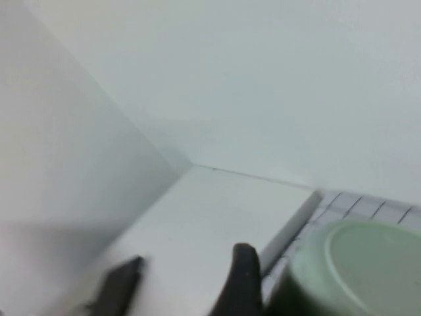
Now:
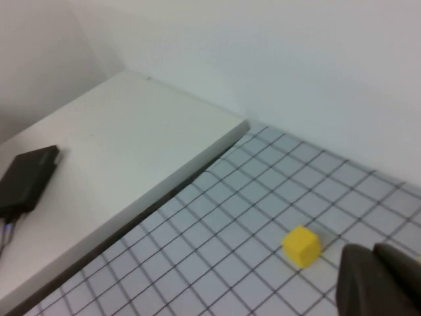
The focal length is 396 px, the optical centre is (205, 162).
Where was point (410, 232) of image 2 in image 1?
out of view
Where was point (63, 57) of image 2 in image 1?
[136, 167]
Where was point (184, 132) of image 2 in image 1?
[255, 216]
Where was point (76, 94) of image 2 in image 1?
[154, 198]
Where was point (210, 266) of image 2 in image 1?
out of view
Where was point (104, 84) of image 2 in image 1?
[175, 183]
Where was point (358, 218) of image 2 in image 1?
out of view
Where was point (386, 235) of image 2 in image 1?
out of view
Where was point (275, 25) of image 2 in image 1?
[311, 94]
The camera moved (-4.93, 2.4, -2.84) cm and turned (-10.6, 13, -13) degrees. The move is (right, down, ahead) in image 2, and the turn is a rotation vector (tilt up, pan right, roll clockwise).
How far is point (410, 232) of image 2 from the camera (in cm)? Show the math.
Match in image 1: out of view, so can't triangulate
Estimated depth ≈ 51.4 cm
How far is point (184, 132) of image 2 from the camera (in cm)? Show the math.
Match in image 1: (255, 216)
Lens distortion: small
Corrected for the turn = (255, 216) rotated by (10.6, -13, 13) degrees = (160, 142)
Disparity in x = 160 − 184 = -24 px
Pixels from centre = 160 − 205 = -45 px
Depth = (focal length × move right − pixels from centre × move ahead) ÷ disparity = (396 × (-4.93) − (-45) × (-2.84)) ÷ (-24) = (-1952.28 − 127.8) ÷ (-24) = -2080.08 ÷ (-24) = 86.7 cm
